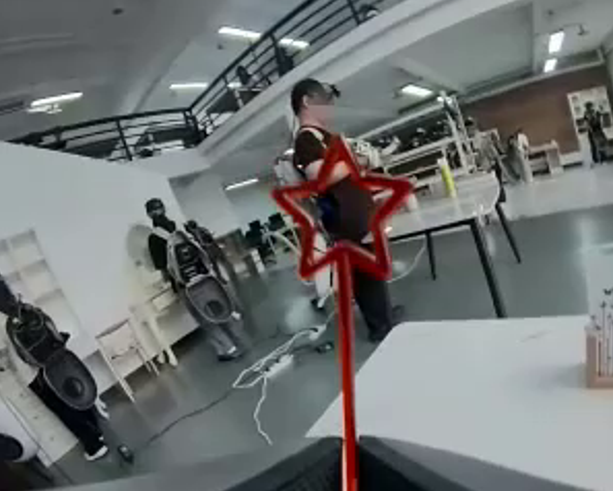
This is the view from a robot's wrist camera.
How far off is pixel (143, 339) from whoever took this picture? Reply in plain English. It's roughly 3.10 m from the lens.
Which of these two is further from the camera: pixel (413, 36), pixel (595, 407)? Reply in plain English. Pixel (413, 36) is the farther one.
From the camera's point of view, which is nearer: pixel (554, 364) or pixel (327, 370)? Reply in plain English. It's pixel (554, 364).
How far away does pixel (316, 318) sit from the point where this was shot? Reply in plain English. Its depth is about 2.73 m.
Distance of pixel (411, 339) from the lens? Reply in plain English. Roughly 0.46 m from the viewpoint.
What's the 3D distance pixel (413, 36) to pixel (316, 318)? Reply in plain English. They're about 3.29 m apart.
